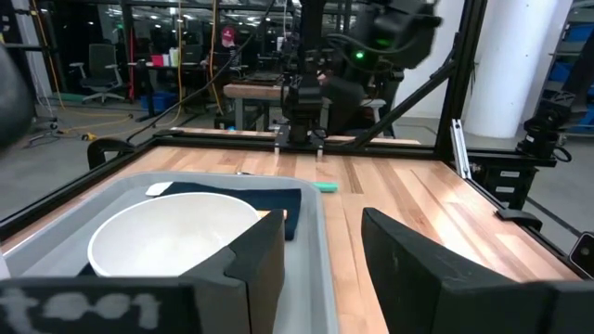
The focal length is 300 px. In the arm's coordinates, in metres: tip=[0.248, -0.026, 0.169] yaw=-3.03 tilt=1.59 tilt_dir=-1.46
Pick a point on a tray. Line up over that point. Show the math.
Tray: pixel (319, 246)
Spot straight below the gripper: below the image
Offset right in the image ≈ 0.026 m
Offset up in the image ≈ 0.222 m
Image right, in the arm's axes = (cos(yaw), sin(yaw)) = (cos(-3.03), sin(-3.03)) = (-0.994, -0.111)
Image up, in the arm's axes = (-sin(yaw), cos(yaw)) = (0.111, -0.994)
Move = offset right × image right + offset up × image up = 0.026 × (-0.994, -0.111) + 0.222 × (0.111, -0.994) = (-0.001, -0.224) m
New position = tip + move = (0.248, -0.026) + (-0.001, -0.224) = (0.247, -0.250) m
Distance to move = √((-0.001)² + (-0.224)²) = 0.224 m
Already lined up (within 0.02 m)? 0.224 ≥ 0.02, so no
